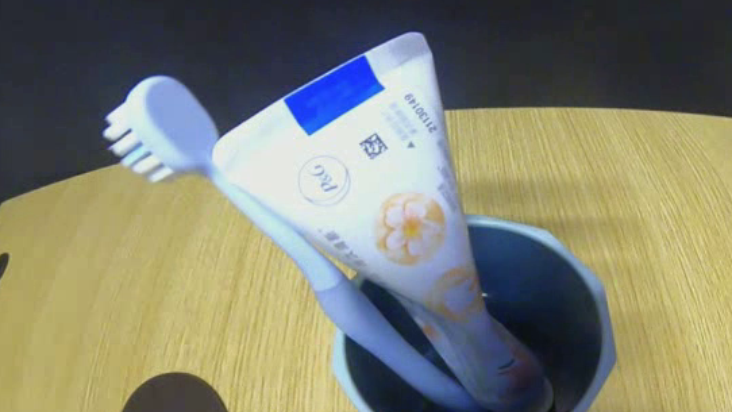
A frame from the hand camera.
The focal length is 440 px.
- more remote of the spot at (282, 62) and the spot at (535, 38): The spot at (282, 62)
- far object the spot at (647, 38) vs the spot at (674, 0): The spot at (647, 38)
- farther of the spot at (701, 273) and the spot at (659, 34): The spot at (659, 34)
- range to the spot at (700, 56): 11.2 inches
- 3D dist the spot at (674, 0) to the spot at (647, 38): 1.9 inches
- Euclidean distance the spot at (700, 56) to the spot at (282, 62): 13.9 inches
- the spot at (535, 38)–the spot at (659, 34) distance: 4.0 inches
